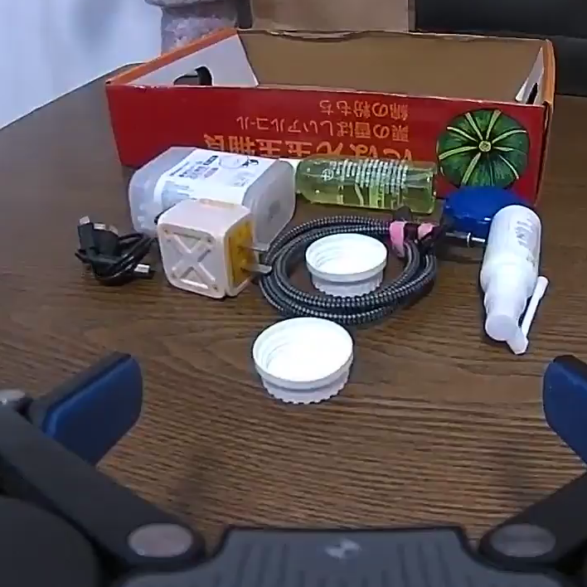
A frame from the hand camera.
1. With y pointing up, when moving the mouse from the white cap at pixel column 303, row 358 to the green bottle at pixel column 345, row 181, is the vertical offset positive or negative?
Positive
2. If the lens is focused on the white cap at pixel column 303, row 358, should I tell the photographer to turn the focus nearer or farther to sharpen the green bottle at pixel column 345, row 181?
Farther
